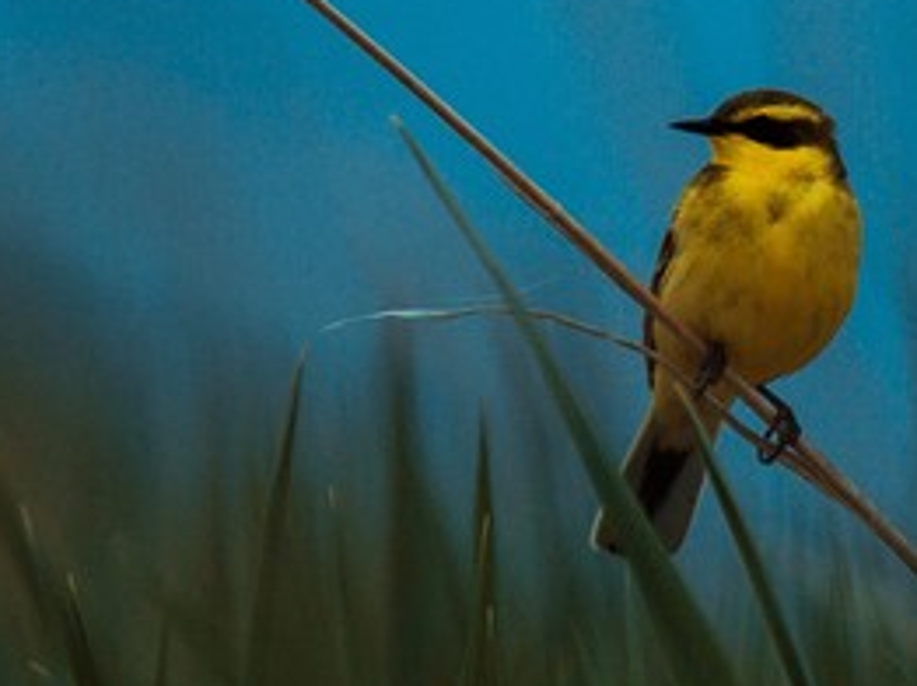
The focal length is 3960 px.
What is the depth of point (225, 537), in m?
0.563
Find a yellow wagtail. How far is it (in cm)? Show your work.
Pixel: (740, 292)
Endpoints: (659, 537), (803, 96)
Apparent size = √((803 − 659)² + (537 − 96)²) = 464 px
Actual size ≈ 11.5 cm
Depth = focal length × actual size / apparent size = 3960 × 11.5 / 464 = 98.1 cm
